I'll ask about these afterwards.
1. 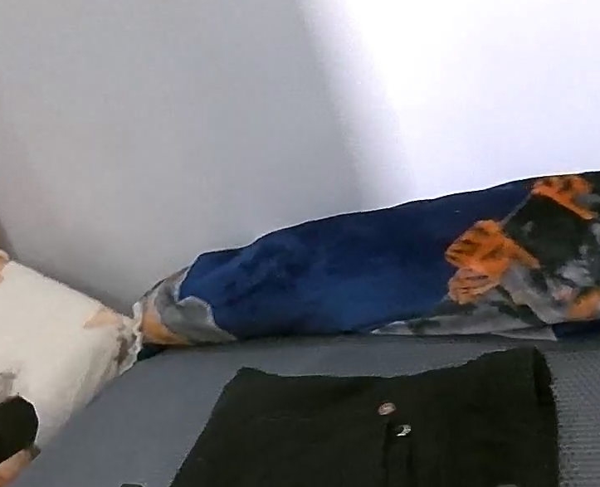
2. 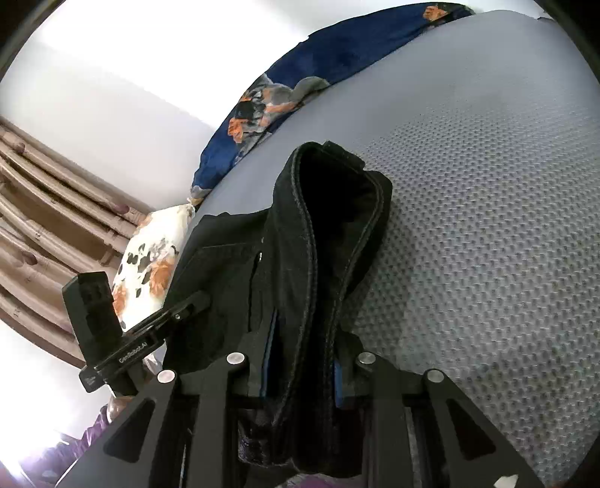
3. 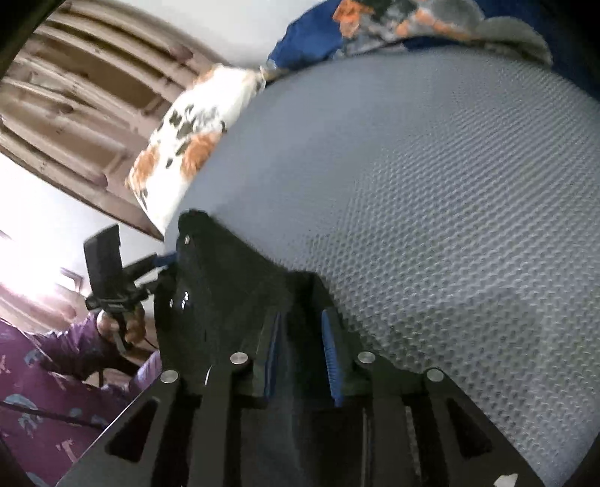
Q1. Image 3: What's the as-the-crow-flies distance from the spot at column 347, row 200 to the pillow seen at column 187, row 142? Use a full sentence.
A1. A straight line from the spot at column 347, row 200 to the pillow seen at column 187, row 142 would be 25.4 inches long.

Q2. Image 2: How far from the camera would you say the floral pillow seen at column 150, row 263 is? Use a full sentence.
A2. The floral pillow seen at column 150, row 263 appears at a camera distance of 29.3 inches.

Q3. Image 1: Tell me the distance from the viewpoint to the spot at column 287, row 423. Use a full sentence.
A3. The depth of the spot at column 287, row 423 is 13.0 inches.

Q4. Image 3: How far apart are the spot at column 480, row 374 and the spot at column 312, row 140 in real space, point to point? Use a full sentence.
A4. The spot at column 480, row 374 and the spot at column 312, row 140 sit about 10.3 inches from each other.

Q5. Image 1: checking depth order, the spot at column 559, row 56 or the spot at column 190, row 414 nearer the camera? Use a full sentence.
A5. Checking the spot at column 559, row 56 against the spot at column 190, row 414, the one with less depth is the spot at column 559, row 56.

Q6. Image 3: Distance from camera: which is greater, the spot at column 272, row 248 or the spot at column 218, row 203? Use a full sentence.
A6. Between the spot at column 272, row 248 and the spot at column 218, row 203, the object deeper in the scene is the spot at column 218, row 203.

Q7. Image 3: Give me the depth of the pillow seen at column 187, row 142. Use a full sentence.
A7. The estimated depth of the pillow seen at column 187, row 142 from the camera is 23.5 inches.

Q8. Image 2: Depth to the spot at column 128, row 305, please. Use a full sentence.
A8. As far as I can tell, the spot at column 128, row 305 is 26.9 inches from the camera.

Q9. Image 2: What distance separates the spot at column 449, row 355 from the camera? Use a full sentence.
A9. The camera sees the spot at column 449, row 355 at a depth of 3.5 inches.

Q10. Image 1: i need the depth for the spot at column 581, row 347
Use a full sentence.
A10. The spot at column 581, row 347 is at a depth of 14.2 inches.

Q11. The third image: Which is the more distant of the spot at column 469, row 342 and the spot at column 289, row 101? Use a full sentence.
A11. Between the spot at column 469, row 342 and the spot at column 289, row 101, the greater distance from the camera belongs to the spot at column 289, row 101.

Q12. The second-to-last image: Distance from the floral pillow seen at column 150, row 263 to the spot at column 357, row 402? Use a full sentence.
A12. From the spot at column 357, row 402 to the floral pillow seen at column 150, row 263 it is 35.3 inches.

